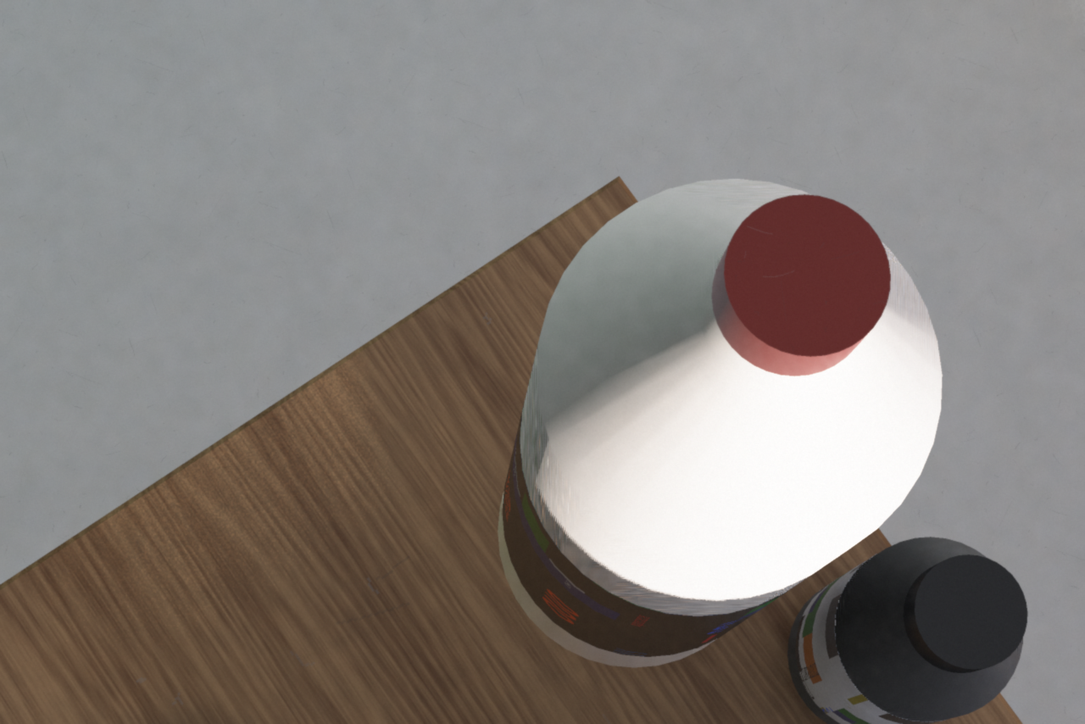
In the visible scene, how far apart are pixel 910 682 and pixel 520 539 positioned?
0.374 ft

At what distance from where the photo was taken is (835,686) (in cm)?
60.1

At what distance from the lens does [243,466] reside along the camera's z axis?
662 mm

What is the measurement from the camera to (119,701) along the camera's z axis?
642 millimetres

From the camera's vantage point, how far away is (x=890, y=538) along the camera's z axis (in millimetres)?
1504

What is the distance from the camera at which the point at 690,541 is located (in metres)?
0.421

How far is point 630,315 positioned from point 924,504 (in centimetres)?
114.2

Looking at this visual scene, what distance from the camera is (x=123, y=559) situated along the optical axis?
0.652 m

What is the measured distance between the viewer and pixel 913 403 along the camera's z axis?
1.380 feet

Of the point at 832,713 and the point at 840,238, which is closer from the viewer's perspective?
the point at 840,238

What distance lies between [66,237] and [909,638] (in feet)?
3.579

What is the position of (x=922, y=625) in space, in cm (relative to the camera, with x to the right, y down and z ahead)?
(9.9, 6.9, 53.0)

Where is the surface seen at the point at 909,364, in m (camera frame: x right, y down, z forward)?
(0.075, 0.000, 0.416)

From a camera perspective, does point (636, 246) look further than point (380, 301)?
No

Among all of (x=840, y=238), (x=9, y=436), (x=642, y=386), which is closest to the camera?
(x=840, y=238)

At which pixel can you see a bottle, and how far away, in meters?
[712, 417], 0.393 meters

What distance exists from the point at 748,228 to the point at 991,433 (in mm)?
1204

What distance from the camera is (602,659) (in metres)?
0.644
